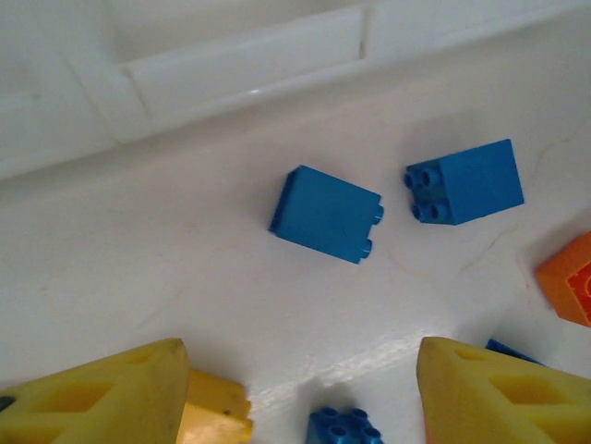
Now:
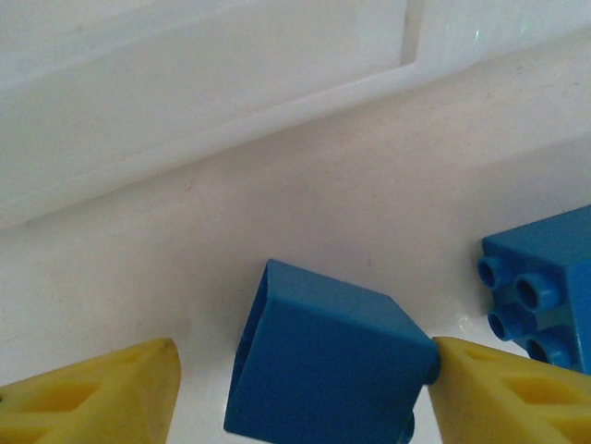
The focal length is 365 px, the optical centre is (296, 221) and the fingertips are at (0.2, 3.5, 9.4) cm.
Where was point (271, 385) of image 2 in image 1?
[301, 217]
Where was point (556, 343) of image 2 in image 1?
[441, 204]
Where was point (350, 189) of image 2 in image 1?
[333, 134]
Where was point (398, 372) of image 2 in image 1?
[359, 215]
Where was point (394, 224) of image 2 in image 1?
[358, 155]
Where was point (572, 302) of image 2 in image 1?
[445, 178]
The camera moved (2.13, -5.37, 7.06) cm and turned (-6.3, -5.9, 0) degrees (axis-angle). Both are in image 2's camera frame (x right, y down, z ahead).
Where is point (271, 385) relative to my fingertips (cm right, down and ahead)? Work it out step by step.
In image 1: (301, 217)
Lens distortion: small
With the camera's turn undone = (301, 217) rotated by (6.3, 5.9, 0) degrees = (339, 176)
Parallax in y = 176 - 385 = -209 px
Pixels from centre = 176 - 221 = -45 px
Depth = (focal length · move down - pixels from centre · move ahead) / parallax = (365 · (-5.37) - (-45) · 7.06) / (-209) = (-1960.05 - (-317.7)) / (-209) = -1642.35 / (-209) = 7.9 cm
Right of the camera = (x - centre x) · depth / focal length = (271 - 296) · 7.9 / 365 = -0.5 cm
Down from the camera = (y - centre y) · depth / focal length = (385 - 221) · 7.9 / 365 = 3.5 cm
From the fingertips = (right, down, depth) - fingertips = (-0.5, 3.5, 7.9) - (0.2, 3.5, 9.4) = (-0.7, 0.0, -1.5) cm
Between the fingers? yes
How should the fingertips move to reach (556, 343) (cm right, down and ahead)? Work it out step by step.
In image 1: (441, 204)
Lens distortion: small
With the camera's turn undone = (441, 204) rotated by (6.3, 5.9, 0) degrees = (489, 162)
Parallax in y = 162 - 343 = -181 px
Pixels from centre = 162 - 221 = -59 px
Depth = (focal length · move down - pixels from centre · move ahead) / parallax = (365 · (-5.37) - (-59) · 7.06) / (-181) = (-1960.05 - (-416.54)) / (-181) = -1543.51 / (-181) = 8.5 cm
Right of the camera = (x - centre x) · depth / focal length = (556 - 296) · 8.5 / 365 = 6.1 cm
Down from the camera = (y - centre y) · depth / focal length = (343 - 221) · 8.5 / 365 = 2.8 cm
From the fingertips = (right, down, depth) - fingertips = (6.1, 2.8, 8.5) - (0.2, 3.5, 9.4) = (5.9, -0.7, -0.9) cm
Between the fingers? no
